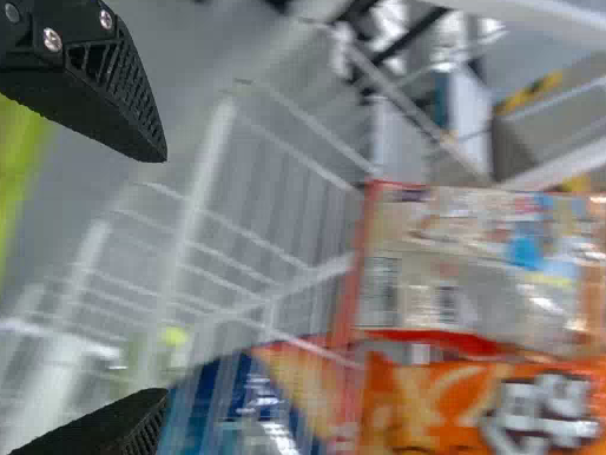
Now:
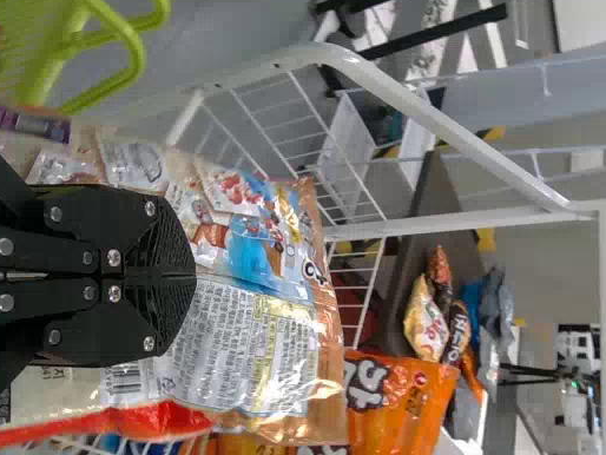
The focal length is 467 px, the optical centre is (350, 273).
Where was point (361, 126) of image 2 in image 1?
[405, 125]
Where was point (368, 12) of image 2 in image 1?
[377, 12]
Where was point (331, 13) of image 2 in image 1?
[345, 25]
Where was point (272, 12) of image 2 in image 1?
hidden
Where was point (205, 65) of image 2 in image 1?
[238, 113]
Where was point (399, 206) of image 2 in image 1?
hidden
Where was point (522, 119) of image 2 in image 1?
[578, 54]
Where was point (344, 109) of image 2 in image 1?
[384, 111]
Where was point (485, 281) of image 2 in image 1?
hidden
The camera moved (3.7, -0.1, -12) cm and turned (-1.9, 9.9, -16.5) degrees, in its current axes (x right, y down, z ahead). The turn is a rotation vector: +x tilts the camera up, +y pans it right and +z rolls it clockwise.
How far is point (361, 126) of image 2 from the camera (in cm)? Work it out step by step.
Same point in image 1: (405, 125)
Lens distortion: small
Corrected for the turn = (405, 125) rotated by (1.9, -9.9, 16.5) degrees = (367, 120)
Shift in x = 367 - 361 = 6 px, too small to triangulate
Estimated depth ≈ 253.5 cm
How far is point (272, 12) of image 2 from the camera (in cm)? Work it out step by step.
Same point in image 1: hidden, so can't triangulate
Estimated depth ≈ 205.8 cm
